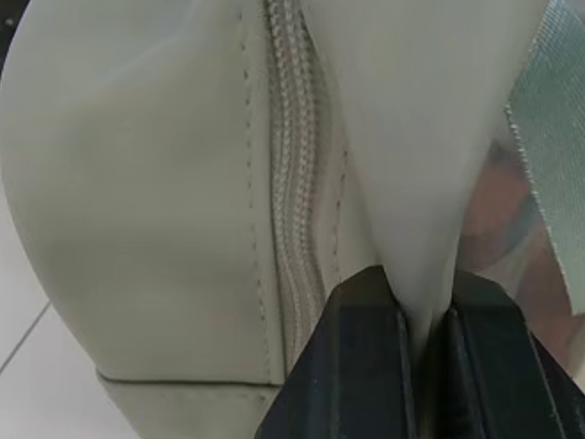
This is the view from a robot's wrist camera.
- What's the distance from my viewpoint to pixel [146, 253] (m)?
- 0.120 m
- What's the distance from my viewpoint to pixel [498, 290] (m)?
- 0.077 m
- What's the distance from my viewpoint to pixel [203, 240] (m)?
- 0.115 m
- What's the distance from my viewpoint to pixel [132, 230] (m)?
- 0.118 m
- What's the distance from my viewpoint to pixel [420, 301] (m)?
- 0.080 m
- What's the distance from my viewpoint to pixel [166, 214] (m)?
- 0.115 m
